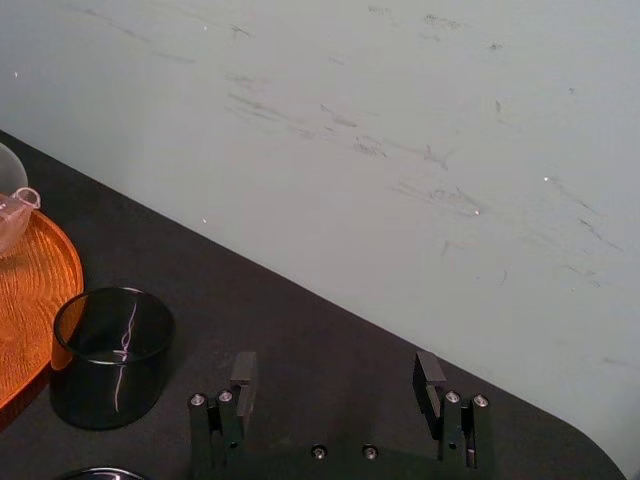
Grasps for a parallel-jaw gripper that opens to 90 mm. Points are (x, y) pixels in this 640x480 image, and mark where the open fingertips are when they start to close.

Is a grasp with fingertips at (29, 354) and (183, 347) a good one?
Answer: Yes

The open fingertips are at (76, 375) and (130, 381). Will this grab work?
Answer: No

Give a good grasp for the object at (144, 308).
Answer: [[29, 356], [185, 359]]

